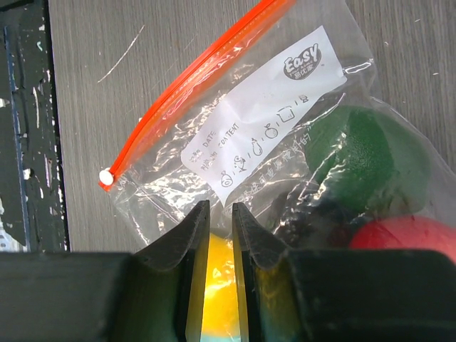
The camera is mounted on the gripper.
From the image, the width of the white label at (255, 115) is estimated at 0.05 m.
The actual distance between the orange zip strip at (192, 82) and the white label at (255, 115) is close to 0.05 m.
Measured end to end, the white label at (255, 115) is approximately 0.13 m.
